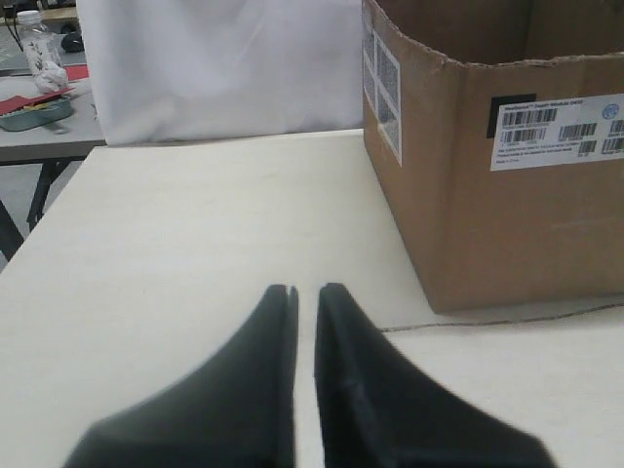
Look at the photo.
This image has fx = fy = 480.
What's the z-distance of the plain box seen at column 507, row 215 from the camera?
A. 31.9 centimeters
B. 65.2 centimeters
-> A
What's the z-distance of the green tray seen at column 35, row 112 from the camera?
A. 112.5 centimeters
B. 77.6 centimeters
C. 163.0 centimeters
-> B
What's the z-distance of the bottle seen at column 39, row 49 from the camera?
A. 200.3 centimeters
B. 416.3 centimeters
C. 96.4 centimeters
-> C
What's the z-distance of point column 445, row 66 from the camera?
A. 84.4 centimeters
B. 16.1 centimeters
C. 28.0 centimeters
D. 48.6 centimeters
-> C
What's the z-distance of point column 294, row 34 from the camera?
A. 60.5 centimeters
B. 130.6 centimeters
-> A
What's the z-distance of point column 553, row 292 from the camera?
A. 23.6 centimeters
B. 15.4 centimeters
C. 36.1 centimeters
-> C
